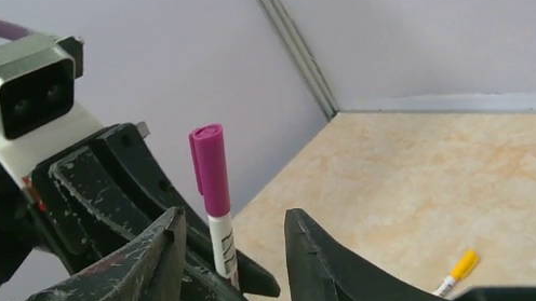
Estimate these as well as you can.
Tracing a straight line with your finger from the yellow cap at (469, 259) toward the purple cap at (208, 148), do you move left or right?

left

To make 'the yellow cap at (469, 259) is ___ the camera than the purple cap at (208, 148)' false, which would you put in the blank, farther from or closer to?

closer to

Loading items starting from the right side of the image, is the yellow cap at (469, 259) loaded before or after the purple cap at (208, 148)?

before

